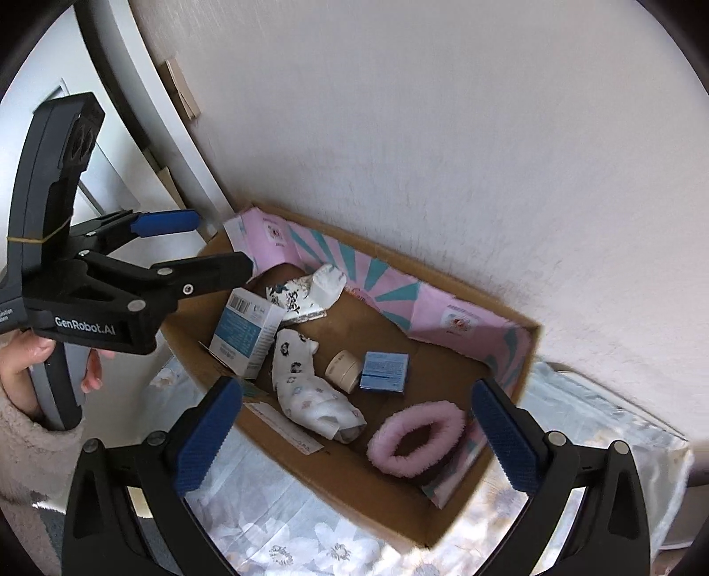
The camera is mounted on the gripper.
From this vantage point, how far off is the small blue box located at x=383, y=371?
1: 137mm 2: 216mm
Answer:
2
Quick one: how much further out is the spot at pixel x=290, y=158 than the open cardboard box located at x=437, y=520?
1: 84mm 2: 179mm
Answer:
1
Determine whether the spot at pixel x=298, y=340 is positioned farther from the camera than the spot at pixel x=480, y=92.
1: Yes 2: No
Answer:
1
